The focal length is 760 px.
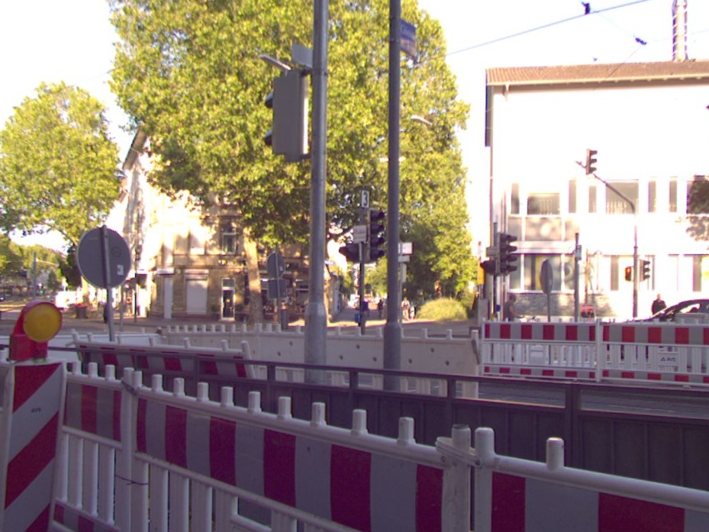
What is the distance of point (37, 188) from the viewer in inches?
2283

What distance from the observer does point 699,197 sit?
39949 mm

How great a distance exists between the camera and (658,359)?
13.5 metres

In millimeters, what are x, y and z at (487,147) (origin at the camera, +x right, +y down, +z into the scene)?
(9143, -7955, 53297)

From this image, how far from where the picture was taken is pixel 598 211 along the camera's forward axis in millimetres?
38024

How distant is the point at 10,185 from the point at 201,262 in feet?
59.6

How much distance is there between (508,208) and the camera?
38.8 meters

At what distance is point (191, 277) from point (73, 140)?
566 inches

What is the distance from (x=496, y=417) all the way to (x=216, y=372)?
17.6 ft

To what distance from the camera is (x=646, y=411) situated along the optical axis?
35.6 ft

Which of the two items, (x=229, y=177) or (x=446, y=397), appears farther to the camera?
(x=229, y=177)

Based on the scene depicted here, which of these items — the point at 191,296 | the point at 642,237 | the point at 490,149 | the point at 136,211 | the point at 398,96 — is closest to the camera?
the point at 398,96

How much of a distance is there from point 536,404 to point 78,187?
51368 mm

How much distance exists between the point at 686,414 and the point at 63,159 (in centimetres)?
5640

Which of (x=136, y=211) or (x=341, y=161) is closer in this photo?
(x=341, y=161)

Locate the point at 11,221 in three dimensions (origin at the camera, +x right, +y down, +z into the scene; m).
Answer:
(-27.37, -3.43, 59.89)

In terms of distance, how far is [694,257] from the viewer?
124 ft

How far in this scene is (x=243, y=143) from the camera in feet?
115

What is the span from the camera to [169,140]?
3806 cm

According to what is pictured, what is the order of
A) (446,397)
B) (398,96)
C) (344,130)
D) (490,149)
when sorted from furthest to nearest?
(490,149)
(344,130)
(446,397)
(398,96)

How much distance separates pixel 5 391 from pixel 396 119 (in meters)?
3.08

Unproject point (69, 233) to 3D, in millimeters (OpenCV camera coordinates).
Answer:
(-22703, -2554, 59938)

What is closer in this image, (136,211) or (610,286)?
(610,286)
